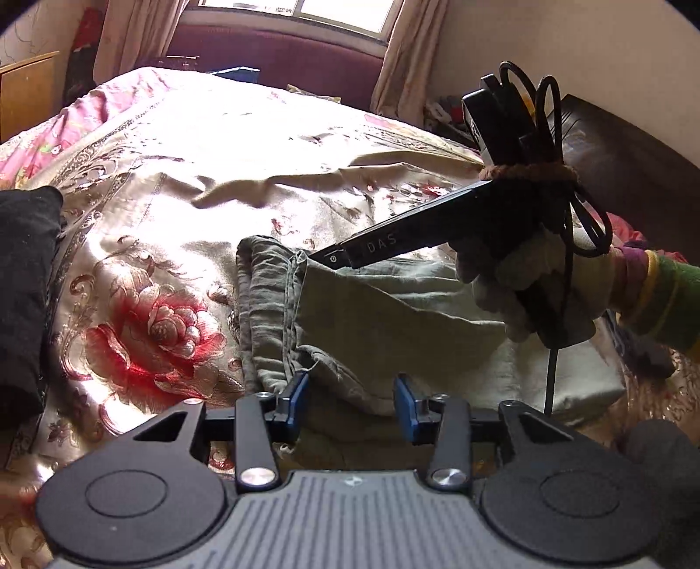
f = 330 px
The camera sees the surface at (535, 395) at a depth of 10.6 in.
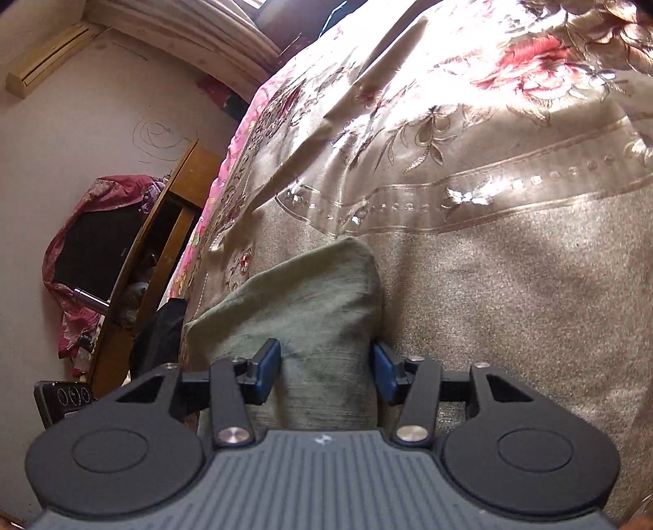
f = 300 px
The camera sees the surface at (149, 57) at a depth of 67.2 in.
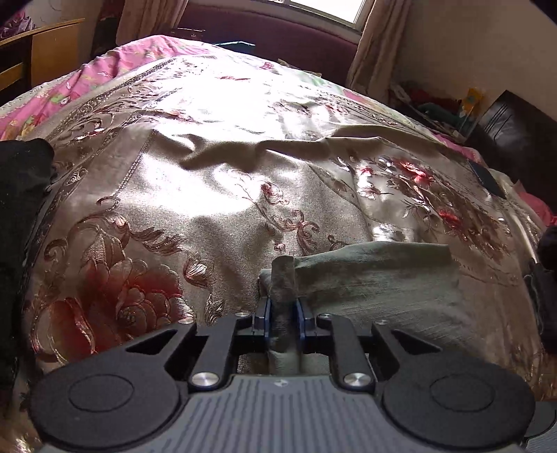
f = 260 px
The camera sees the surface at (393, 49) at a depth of 58.0 in.
